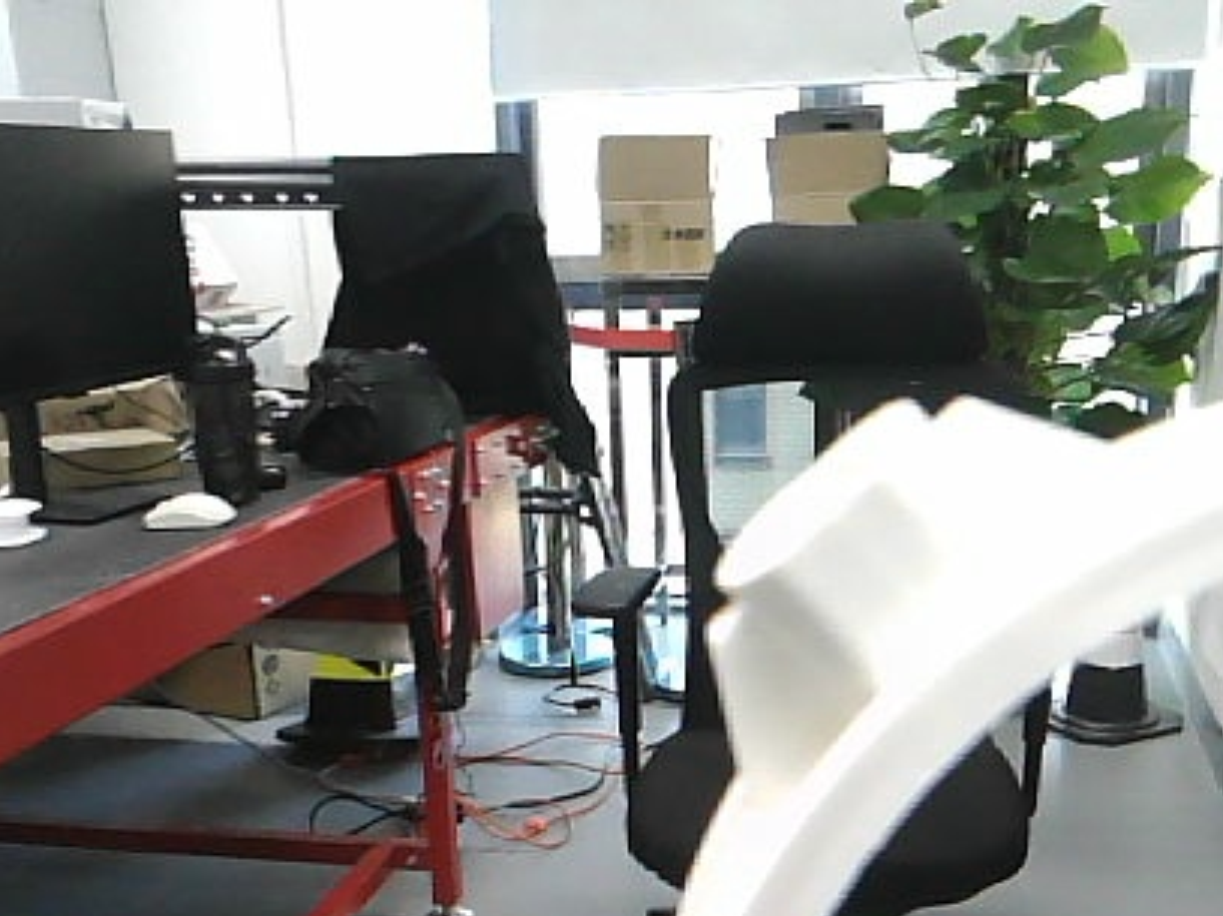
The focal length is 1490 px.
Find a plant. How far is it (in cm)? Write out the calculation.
Position in the image: (1059, 148)
Opposite edges: (955, 90), (1204, 338)
Span in the image = sqrt((1204 - 955)**2 + (338 - 90)**2) = 351 px
True span ~ 68.5 cm
Depth = focal length * true span / span in the image = 1490 * 68.5 / 351 = 290.8 cm
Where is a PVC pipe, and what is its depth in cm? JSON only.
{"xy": [773, 902], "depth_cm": 7.9}
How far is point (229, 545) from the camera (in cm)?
170.1
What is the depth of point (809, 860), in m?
0.078
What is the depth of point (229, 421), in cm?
183.7
